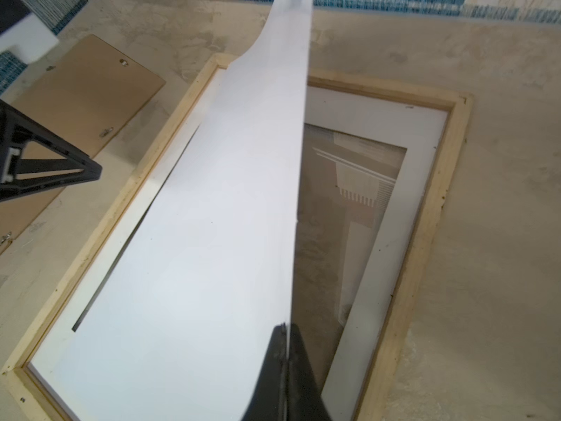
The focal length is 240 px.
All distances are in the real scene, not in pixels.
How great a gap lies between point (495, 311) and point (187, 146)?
0.356m

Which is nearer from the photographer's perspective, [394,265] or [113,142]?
[394,265]

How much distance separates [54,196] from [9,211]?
0.081 m

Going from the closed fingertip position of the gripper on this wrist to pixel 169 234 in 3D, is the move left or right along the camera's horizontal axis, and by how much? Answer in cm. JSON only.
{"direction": "left", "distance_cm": 12.8}

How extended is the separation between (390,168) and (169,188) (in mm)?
261

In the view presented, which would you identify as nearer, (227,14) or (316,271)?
(316,271)

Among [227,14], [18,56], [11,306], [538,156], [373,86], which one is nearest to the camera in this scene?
[18,56]

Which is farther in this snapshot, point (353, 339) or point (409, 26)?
point (409, 26)

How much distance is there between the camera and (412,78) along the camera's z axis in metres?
0.273

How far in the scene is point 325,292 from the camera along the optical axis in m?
0.216

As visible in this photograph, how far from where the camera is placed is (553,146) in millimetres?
211

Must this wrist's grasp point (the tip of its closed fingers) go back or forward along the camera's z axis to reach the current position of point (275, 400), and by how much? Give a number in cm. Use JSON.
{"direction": "back", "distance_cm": 3.4}

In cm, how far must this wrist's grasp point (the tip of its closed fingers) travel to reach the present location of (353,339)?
13.0

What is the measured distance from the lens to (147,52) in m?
0.428

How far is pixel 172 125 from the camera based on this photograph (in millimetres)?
330

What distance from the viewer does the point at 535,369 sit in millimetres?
165

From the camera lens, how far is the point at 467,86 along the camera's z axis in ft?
0.832

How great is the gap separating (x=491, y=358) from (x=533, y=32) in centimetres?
32.8

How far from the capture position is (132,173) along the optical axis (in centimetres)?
31.4

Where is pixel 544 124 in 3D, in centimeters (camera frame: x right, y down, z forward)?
(25.3, -7.7, 22.0)

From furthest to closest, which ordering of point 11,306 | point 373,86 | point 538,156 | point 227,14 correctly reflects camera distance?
point 227,14
point 11,306
point 373,86
point 538,156

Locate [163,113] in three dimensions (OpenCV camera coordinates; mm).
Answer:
(-176, -137, 358)

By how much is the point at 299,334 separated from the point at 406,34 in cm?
36.6

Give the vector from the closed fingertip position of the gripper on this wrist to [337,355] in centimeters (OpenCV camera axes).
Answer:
(4.7, 6.3, 10.2)

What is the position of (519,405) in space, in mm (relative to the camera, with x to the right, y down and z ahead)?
(165, 126, 161)

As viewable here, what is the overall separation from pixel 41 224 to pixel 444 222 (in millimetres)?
500

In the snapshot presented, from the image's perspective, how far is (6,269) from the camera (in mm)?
323
